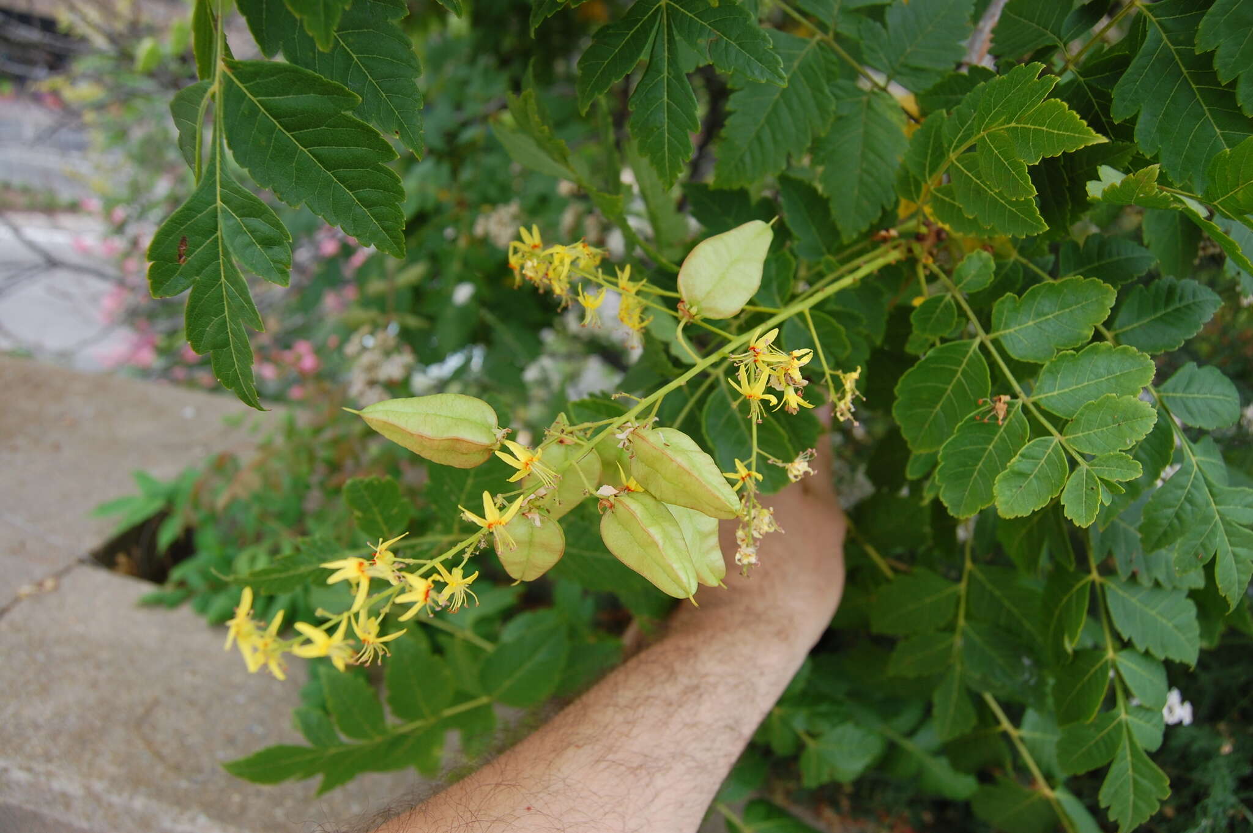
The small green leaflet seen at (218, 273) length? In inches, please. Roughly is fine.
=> 3 inches
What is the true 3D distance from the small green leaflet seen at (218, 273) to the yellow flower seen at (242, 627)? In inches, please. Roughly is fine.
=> 4 inches
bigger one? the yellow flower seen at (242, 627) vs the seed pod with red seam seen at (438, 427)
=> The seed pod with red seam
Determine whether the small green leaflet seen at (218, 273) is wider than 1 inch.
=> Yes
